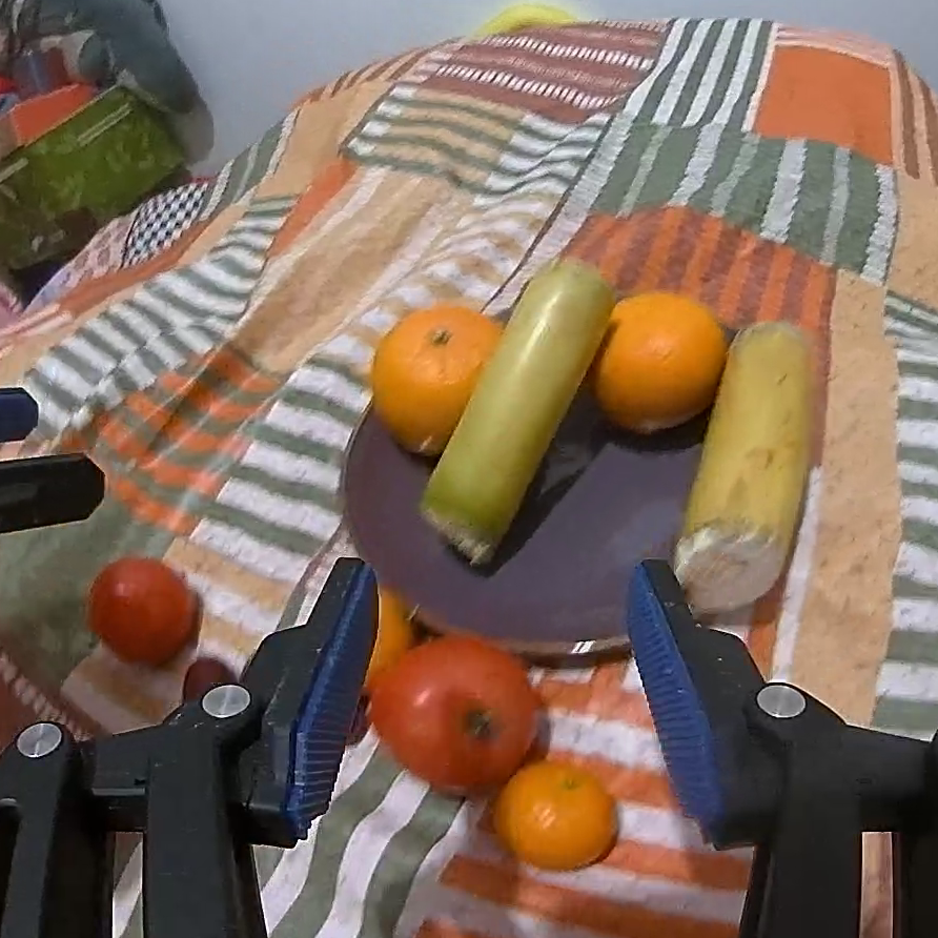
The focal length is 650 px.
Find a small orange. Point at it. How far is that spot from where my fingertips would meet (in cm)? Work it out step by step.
Where the fingertips would meet: pixel (503, 600), depth ≈ 12.9 cm
Small orange: pixel (425, 366), depth ≈ 25.9 cm
Ahead = object depth - fingertip depth = 25.9 - 12.9 = 13.0 cm
Right of the fingertips ≈ -3.0 cm
Down from the fingertips ≈ -5.8 cm
Total distance = √(ahead² + right² + down²) = √(13.0² + (-3.0)² + (-5.8)²) = 14.5 cm
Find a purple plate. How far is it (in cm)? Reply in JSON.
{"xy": [607, 500], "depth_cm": 25.4}
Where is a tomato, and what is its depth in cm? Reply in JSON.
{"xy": [454, 708], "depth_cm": 16.6}
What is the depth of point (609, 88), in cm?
49.6
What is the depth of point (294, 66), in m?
1.31
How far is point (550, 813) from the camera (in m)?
0.15
